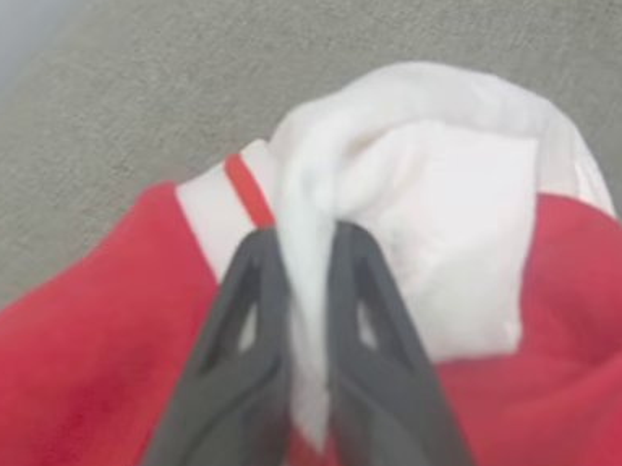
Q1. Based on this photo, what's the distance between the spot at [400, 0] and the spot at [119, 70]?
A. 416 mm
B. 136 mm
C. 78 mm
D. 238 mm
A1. B.

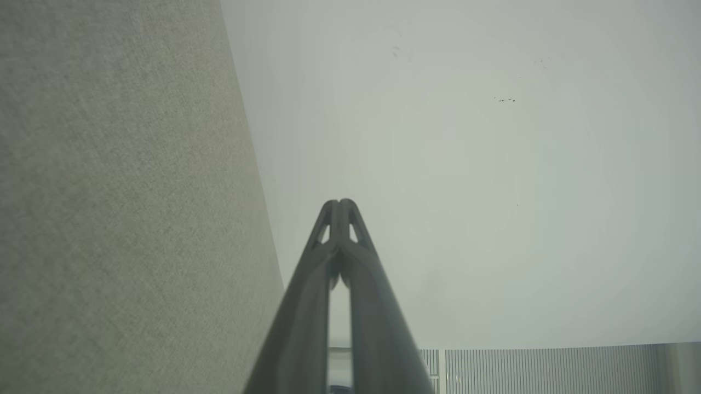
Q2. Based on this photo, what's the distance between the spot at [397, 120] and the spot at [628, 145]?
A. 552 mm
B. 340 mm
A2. A.

